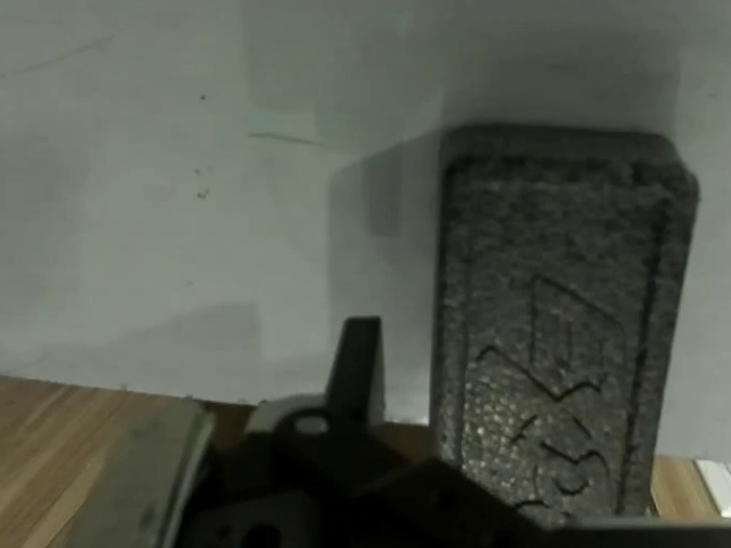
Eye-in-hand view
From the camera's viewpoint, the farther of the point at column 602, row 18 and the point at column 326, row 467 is the point at column 602, row 18.
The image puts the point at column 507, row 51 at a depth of 16.9cm.
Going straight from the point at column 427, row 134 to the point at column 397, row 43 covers 2.1cm.
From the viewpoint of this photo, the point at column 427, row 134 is 17.8cm away.
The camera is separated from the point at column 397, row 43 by 17.3cm.
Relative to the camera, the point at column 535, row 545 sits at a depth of 8.2cm.
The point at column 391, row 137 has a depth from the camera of 18.0cm.
